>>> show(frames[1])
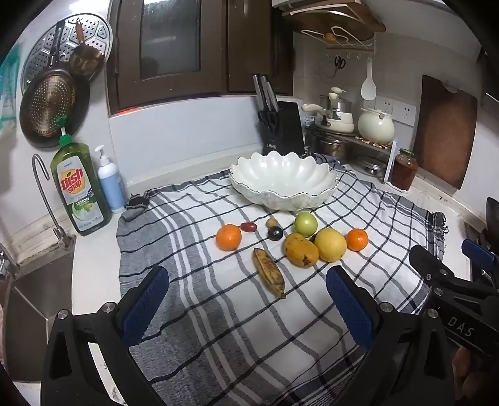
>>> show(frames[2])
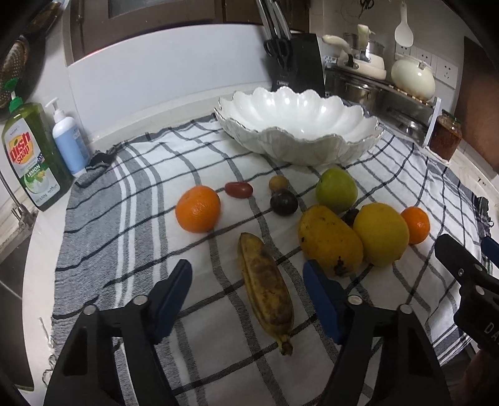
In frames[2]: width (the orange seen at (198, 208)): 0.043 meters
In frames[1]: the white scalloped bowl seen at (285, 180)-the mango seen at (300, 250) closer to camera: The mango
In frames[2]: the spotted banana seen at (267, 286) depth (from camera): 0.128 meters
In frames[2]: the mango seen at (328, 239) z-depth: 0.142 meters
